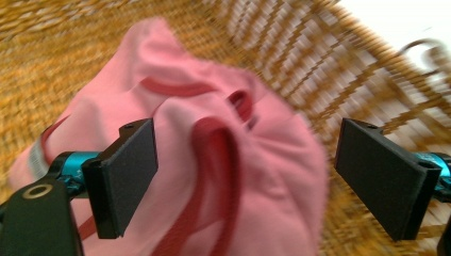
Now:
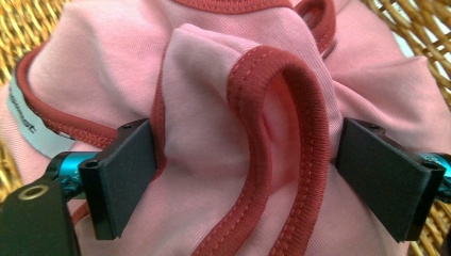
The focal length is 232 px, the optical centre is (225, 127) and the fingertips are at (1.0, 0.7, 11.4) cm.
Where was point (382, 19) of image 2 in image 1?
[285, 104]
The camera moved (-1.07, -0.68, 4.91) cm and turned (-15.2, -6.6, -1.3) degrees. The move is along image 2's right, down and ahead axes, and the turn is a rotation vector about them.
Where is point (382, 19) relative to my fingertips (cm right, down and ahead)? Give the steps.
In image 1: (285, 104)
Lens distortion: small
With the camera's turn undone = (285, 104) rotated by (15.2, 6.6, 1.3) degrees = (321, 38)
Parallax in x = 321 - 382 = -61 px
Pixels from centre = 321 - 225 = 96 px
Depth = (focal length * move right - pixels from centre * move ahead) / parallax = (232 * (-1.07) - 96 * 4.91) / (-61) = (-248.24 - 471.36) / (-61) = -719.6 / (-61) = 11.8 cm
Right of the camera: about 8.1 cm
Down from the camera: about -5.6 cm
Offset = (right, down, depth) - fingertips = (8.1, -5.6, 11.8) - (1.0, 0.7, 11.4) = (7.1, -6.3, 0.4) cm
Between the fingers? no
